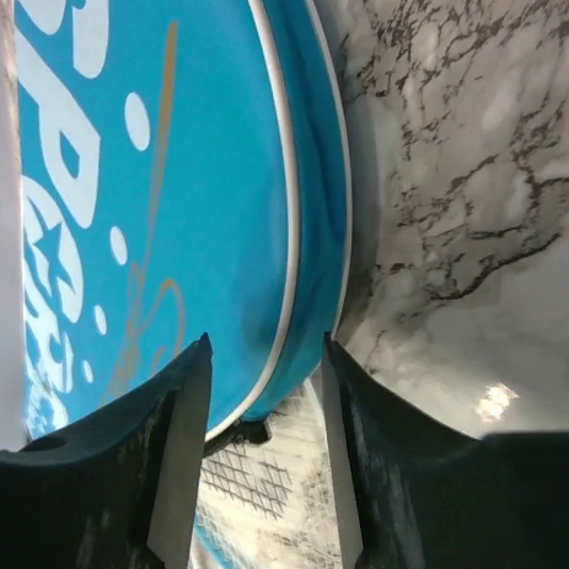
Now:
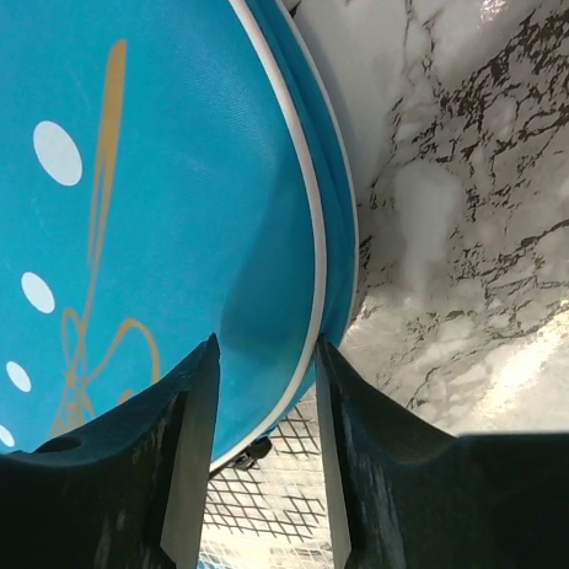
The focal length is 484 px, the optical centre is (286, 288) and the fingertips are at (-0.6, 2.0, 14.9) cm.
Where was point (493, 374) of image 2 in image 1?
[434, 344]
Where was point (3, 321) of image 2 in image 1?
[97, 268]
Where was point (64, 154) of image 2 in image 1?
[140, 122]
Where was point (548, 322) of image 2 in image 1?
[483, 282]
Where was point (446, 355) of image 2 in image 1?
[392, 318]
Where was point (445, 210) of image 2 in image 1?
[384, 149]
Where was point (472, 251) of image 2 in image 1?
[409, 194]
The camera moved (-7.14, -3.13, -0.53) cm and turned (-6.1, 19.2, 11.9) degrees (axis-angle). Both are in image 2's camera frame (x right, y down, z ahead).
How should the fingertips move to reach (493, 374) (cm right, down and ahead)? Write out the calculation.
In image 1: (434, 344)
Lens distortion: small
Without the rotation = (434, 344) rotated by (6.1, -19.2, -11.9) degrees = (271, 277)
Parallax in x = 271 - 493 = -222 px
Pixels from centre = 271 - 286 = -15 px
Depth = (focal length · move right - pixels from centre · move ahead) / parallax = (484 · (-7.14) - (-15) · (-0.53)) / (-222) = (-3455.76 - 7.95) / (-222) = -3463.71 / (-222) = 15.6 cm
Right of the camera = (x - centre x) · depth / focal length = (493 - 286) · 15.6 / 484 = 6.7 cm
Down from the camera = (y - centre y) · depth / focal length = (374 - 288) · 15.6 / 484 = 2.8 cm
Offset = (right, down, depth) - fingertips = (6.7, 2.8, 15.6) - (-0.6, 2.0, 14.9) = (7.3, 0.8, 0.7) cm
Would closing now pinch that exact spot? no
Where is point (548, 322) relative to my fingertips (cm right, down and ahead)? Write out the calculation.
In image 1: (483, 282)
Lens distortion: small
Without the rotation = (483, 282) rotated by (6.1, -19.2, -11.9) degrees = (303, 210)
Parallax in x = 303 - 548 = -245 px
Pixels from centre = 303 - 286 = 17 px
Depth = (focal length · move right - pixels from centre · move ahead) / parallax = (484 · (-7.14) - 17 · (-0.53)) / (-245) = (-3455.76 - (-9.01)) / (-245) = -3446.75 / (-245) = 14.1 cm
Right of the camera = (x - centre x) · depth / focal length = (548 - 286) · 14.1 / 484 = 7.6 cm
Down from the camera = (y - centre y) · depth / focal length = (322 - 288) · 14.1 / 484 = 1.0 cm
Offset = (right, down, depth) - fingertips = (7.6, 1.0, 14.1) - (-0.6, 2.0, 14.9) = (8.2, -1.0, -0.8) cm
Would closing now pinch that exact spot? no
